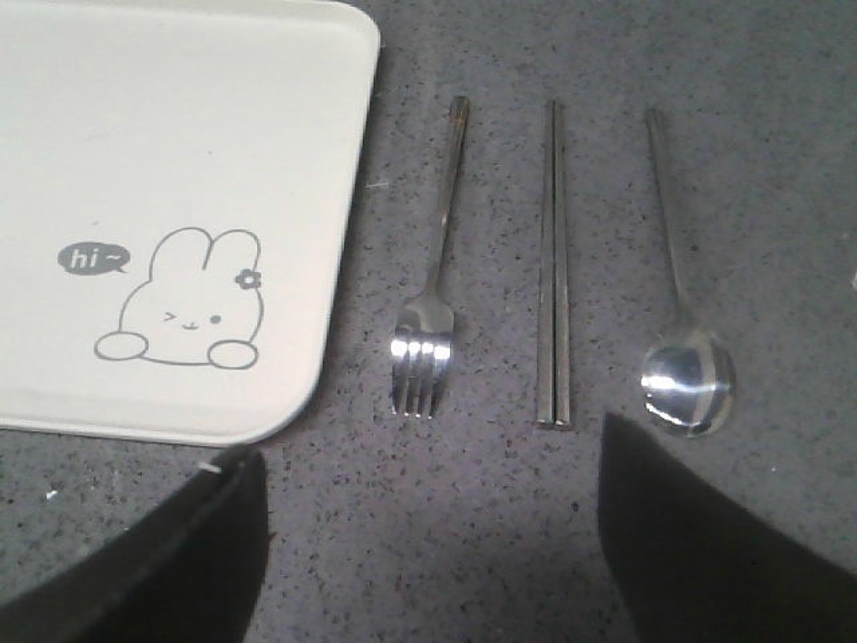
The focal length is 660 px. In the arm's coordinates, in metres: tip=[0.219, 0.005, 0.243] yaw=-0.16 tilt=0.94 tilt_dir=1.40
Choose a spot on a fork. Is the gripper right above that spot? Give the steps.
Fork: pixel (421, 347)
Where the gripper would land: (437, 614)
Gap right in the image ≈ -0.004 m
Gap up in the image ≈ 0.102 m
Image right, in the arm's axes = (cos(yaw), sin(yaw)) = (cos(-0.16), sin(-0.16)) = (0.987, -0.159)
Image up, in the arm's axes = (-sin(yaw), cos(yaw)) = (0.159, 0.987)
Move = gap right × image right + gap up × image up = -0.004 × (0.987, -0.159) + 0.102 × (0.159, 0.987) = (0.012, 0.101) m
New position = tip + move = (0.219, 0.005) + (0.012, 0.101) = (0.231, 0.106) m
Length of the move = √(0.012² + 0.101²) = 0.102 m
Lined up (within 0.02 m)? 0.102 ≥ 0.02, so no
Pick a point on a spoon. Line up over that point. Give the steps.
Spoon: pixel (688, 374)
Where the gripper would land: (437, 614)
Gap right in the image ≈ 0.106 m
Gap up in the image ≈ 0.089 m
Image right, in the arm's axes = (cos(yaw), sin(yaw)) = (cos(-0.16), sin(-0.16)) = (0.987, -0.159)
Image up, in the arm's axes = (-sin(yaw), cos(yaw)) = (0.159, 0.987)
Move = gap right × image right + gap up × image up = 0.106 × (0.987, -0.159) + 0.089 × (0.159, 0.987) = (0.119, 0.071) m
New position = tip + move = (0.219, 0.005) + (0.119, 0.071) = (0.338, 0.076) m
Length of the move = √(0.119² + 0.071²) = 0.139 m
Already lined up (within 0.02 m)? 0.139 ≥ 0.02, so no
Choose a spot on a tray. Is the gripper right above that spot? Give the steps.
Tray: pixel (180, 134)
Where the gripper would land: (437, 614)
Gap right in the image ≈ -0.127 m
Gap up in the image ≈ 0.226 m
Image right, in the arm's axes = (cos(yaw), sin(yaw)) = (cos(-0.16), sin(-0.16)) = (0.987, -0.159)
Image up, in the arm's axes = (-sin(yaw), cos(yaw)) = (0.159, 0.987)
Move = gap right × image right + gap up × image up = -0.127 × (0.987, -0.159) + 0.226 × (0.159, 0.987) = (-0.089, 0.243) m
New position = tip + move = (0.219, 0.005) + (-0.089, 0.243) = (0.130, 0.248) m
Length of the move = √((-0.089)² + 0.243²) = 0.259 m
Lined up (within 0.02 m)? 0.259 ≥ 0.02, so no
